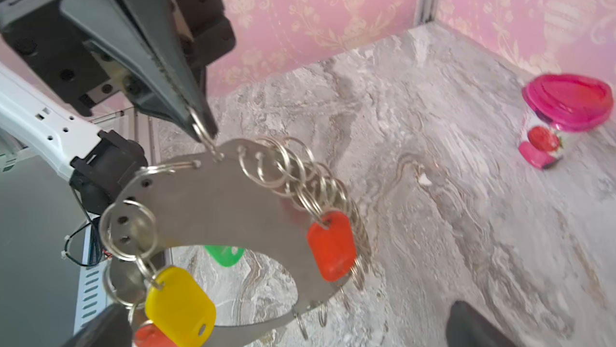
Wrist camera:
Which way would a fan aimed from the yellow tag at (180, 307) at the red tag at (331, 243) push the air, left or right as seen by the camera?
right

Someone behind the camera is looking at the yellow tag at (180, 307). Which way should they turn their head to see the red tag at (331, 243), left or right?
right

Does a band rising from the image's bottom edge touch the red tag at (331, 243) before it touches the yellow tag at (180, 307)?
no

